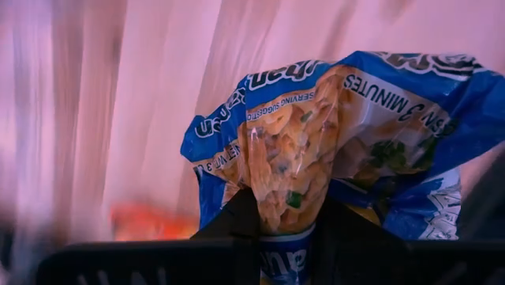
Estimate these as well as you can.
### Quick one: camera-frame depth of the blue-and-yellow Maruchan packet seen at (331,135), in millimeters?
70

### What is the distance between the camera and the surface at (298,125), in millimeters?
73

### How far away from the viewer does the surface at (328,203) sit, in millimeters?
78

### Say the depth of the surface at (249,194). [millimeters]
86

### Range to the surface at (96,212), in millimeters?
297

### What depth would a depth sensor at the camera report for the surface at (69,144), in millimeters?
275

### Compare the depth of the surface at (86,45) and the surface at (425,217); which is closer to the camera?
surface at (425,217)

